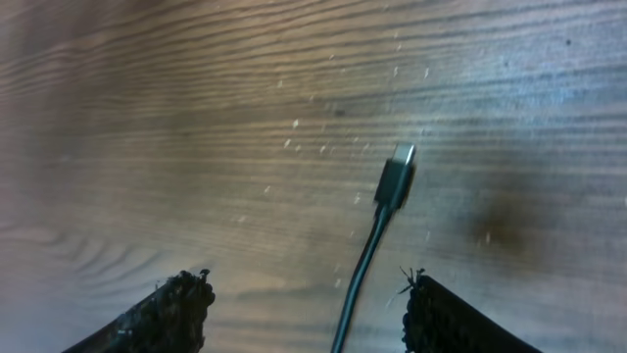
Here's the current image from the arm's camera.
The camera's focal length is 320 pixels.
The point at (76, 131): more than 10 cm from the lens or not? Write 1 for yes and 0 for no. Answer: 1
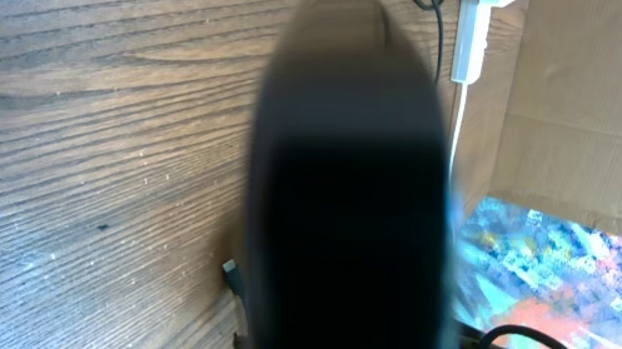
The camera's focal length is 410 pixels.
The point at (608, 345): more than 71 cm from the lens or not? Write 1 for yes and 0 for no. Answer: 1
